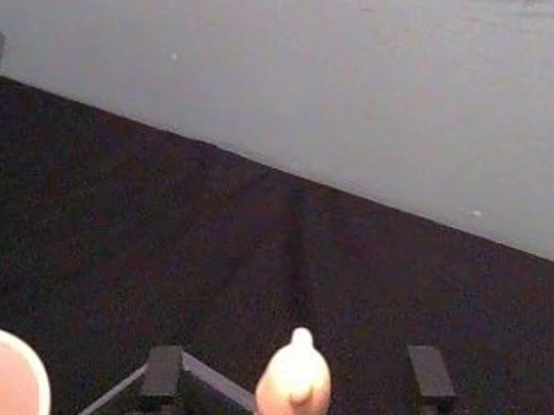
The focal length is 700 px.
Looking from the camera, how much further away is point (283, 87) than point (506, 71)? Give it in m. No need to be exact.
Approx. 0.13 metres
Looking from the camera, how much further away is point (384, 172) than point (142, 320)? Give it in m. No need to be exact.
Approx. 0.08 metres
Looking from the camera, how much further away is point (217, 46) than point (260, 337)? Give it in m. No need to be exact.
Approx. 0.16 metres
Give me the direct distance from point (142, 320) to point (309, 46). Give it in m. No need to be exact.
Approx. 0.22 metres
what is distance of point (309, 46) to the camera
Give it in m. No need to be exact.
Approx. 0.50 metres
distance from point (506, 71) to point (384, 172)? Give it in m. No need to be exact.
Approx. 0.13 metres
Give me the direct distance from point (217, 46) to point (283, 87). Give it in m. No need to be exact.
Approx. 0.07 metres
